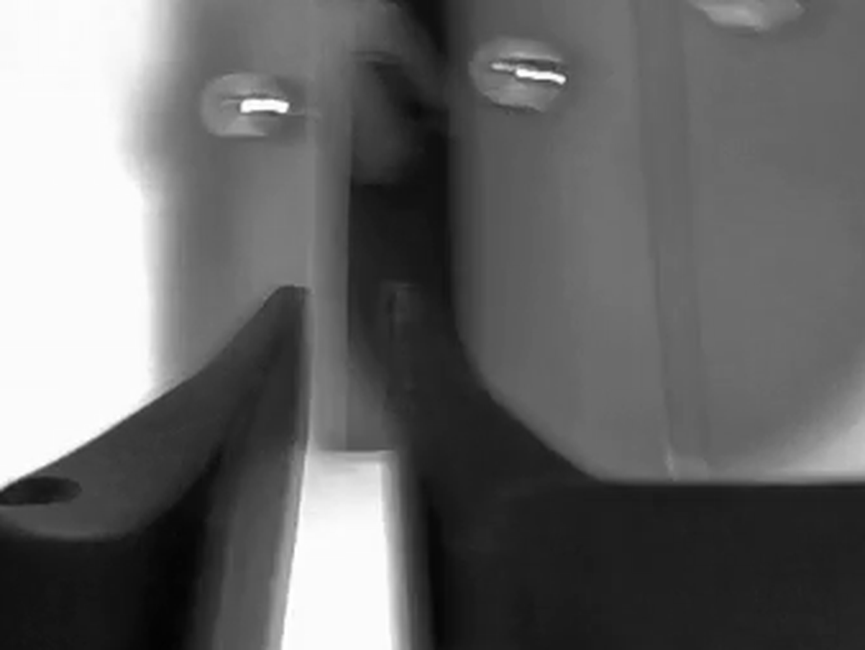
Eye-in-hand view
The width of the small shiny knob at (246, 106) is 2.1 cm.
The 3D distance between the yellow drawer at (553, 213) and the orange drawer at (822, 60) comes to 8.3 cm.
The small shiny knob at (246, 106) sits 31.2 cm from the camera.
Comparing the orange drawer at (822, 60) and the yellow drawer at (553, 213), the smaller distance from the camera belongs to the orange drawer.
